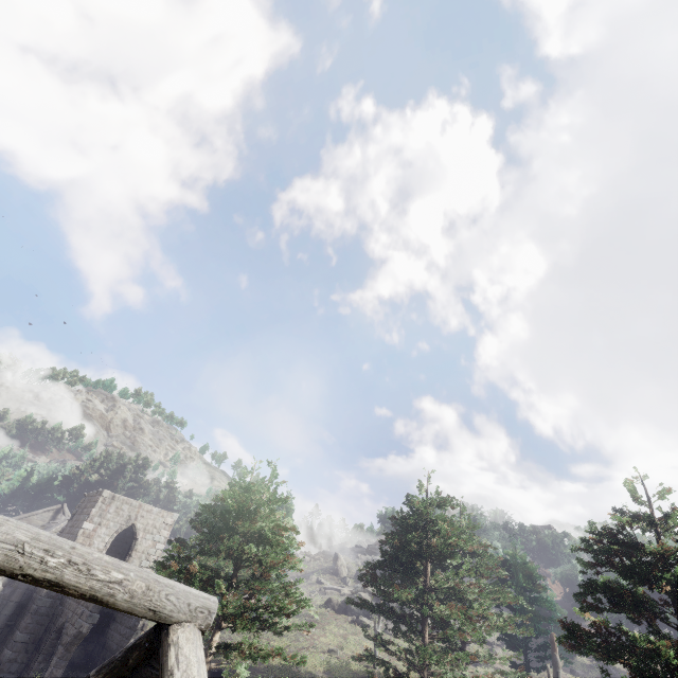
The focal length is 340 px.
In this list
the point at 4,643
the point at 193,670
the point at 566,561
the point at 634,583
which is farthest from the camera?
the point at 566,561

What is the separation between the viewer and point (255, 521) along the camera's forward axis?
13.0 m

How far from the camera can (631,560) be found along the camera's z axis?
11383 millimetres

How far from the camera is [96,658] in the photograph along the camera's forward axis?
20578mm

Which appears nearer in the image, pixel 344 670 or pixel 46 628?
pixel 46 628

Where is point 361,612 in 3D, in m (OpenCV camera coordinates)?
(2.74, 32.94, 40.78)

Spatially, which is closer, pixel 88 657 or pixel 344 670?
pixel 88 657

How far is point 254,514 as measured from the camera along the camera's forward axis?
43.6 ft

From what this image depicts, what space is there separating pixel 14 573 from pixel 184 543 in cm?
1849

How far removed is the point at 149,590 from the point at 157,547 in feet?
89.9

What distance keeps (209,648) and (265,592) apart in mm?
2133

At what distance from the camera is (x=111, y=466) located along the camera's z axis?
55.9m

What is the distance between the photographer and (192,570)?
996 centimetres

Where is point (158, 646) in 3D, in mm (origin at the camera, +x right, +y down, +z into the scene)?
(-2256, 3844, 4234)

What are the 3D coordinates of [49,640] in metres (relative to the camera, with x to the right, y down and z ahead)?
(-16.15, 16.79, 18.89)

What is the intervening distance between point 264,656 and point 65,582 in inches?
319

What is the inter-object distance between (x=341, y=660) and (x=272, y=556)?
75.7 feet

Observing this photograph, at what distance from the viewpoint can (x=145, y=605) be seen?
13.5ft

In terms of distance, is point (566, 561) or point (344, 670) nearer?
point (344, 670)

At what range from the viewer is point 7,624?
20844mm

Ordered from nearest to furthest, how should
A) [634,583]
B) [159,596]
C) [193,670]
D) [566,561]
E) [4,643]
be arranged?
[193,670] < [159,596] < [634,583] < [4,643] < [566,561]

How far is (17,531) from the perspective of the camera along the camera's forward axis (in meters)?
3.62

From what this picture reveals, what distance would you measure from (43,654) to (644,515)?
2977 cm
